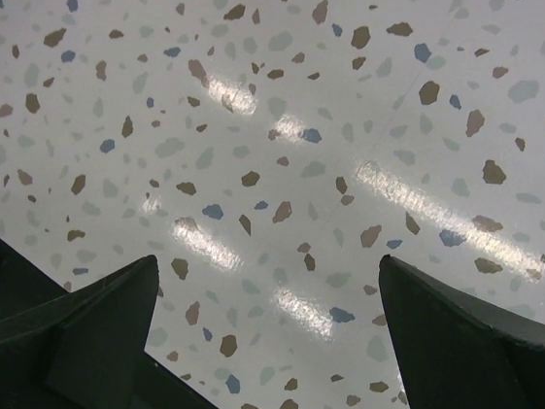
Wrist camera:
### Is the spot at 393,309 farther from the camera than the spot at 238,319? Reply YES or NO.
NO

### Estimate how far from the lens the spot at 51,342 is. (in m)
0.076 metres

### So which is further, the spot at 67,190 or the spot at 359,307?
The spot at 67,190

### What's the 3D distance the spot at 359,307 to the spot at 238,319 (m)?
0.099 metres

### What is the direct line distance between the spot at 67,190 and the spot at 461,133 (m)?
0.345 metres

